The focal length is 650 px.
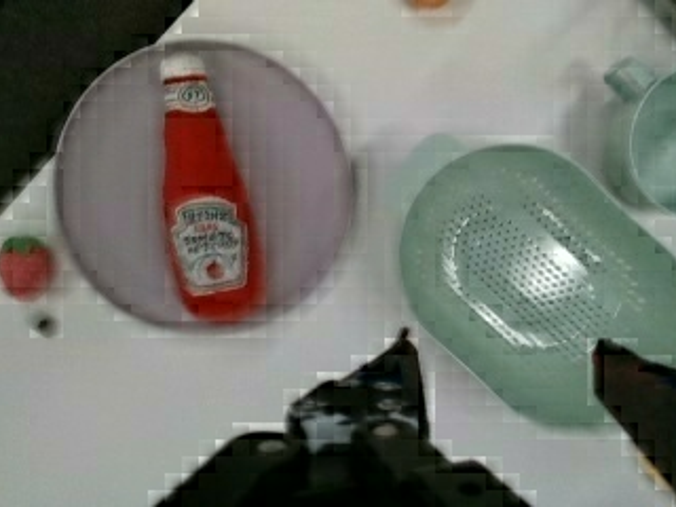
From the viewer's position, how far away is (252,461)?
10.1cm

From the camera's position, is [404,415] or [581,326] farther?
[581,326]

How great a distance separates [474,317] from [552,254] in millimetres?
84

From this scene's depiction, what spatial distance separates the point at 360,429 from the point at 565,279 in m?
0.461

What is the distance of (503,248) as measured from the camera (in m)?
0.537

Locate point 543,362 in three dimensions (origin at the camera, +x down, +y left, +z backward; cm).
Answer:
(9.0, -17.1, -53.0)

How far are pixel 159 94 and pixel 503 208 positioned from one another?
0.308m

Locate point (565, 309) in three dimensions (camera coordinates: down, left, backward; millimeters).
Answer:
(47, -189, -532)

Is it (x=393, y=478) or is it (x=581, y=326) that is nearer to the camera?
(x=393, y=478)

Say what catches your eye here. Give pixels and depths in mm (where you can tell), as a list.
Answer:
- red ketchup bottle (205, 216)
- strawberry (26, 265)
- strainer (546, 279): 534 mm
- round grey plate (102, 159)

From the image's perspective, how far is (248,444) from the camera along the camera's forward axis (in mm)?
106

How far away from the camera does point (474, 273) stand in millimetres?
540

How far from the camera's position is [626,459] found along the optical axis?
0.558 m

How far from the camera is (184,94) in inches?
21.75

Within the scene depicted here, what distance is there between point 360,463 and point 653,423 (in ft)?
0.266

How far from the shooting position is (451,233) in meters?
0.539

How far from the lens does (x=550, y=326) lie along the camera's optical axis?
533 mm
